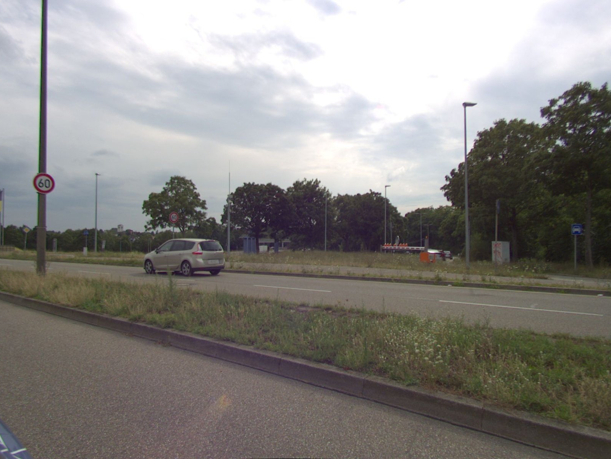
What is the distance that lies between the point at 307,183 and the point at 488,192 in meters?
33.0

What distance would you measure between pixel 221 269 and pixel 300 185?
50.5m

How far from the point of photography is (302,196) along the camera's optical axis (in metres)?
61.8

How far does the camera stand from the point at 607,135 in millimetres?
23789

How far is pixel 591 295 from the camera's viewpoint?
10070 mm

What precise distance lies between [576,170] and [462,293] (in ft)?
67.5

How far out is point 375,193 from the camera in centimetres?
5142

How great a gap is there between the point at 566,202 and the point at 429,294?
98.6ft

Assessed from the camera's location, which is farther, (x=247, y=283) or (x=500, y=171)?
(x=500, y=171)

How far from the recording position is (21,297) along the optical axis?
8.36m

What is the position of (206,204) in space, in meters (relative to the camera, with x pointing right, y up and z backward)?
(-14.02, 3.33, -52.99)

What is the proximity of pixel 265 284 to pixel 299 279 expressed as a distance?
2.33m

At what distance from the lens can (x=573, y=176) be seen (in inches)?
1018

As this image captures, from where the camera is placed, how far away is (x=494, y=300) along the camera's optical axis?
897cm

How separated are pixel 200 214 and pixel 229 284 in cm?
4039

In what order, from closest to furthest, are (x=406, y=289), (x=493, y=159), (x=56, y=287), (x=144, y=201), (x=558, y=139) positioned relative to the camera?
(x=56, y=287), (x=406, y=289), (x=558, y=139), (x=493, y=159), (x=144, y=201)

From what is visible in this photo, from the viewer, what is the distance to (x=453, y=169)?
37.3m

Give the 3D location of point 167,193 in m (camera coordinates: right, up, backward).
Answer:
(-19.51, 4.89, -52.72)

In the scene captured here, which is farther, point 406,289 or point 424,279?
point 424,279

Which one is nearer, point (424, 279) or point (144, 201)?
point (424, 279)

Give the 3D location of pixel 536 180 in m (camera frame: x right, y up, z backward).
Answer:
(18.36, 3.81, -31.21)

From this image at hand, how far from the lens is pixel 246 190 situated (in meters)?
55.8

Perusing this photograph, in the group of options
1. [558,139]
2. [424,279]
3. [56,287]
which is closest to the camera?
[56,287]
